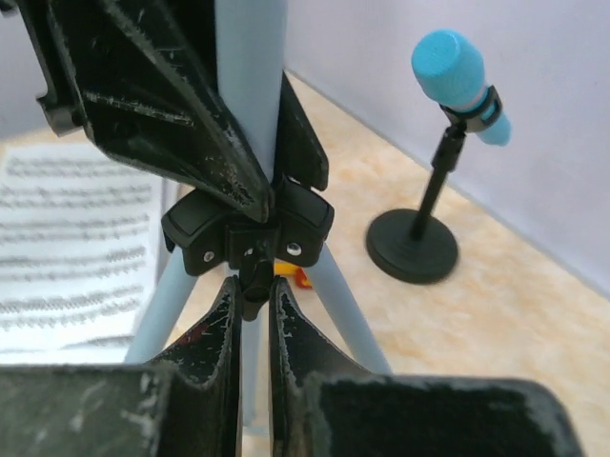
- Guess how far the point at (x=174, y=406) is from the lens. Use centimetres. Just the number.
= 3.5
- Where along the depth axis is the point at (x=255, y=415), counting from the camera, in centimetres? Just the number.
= 36.1
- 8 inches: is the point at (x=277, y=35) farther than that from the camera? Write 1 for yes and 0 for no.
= 0
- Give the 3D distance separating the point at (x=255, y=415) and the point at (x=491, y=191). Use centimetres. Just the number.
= 44.6
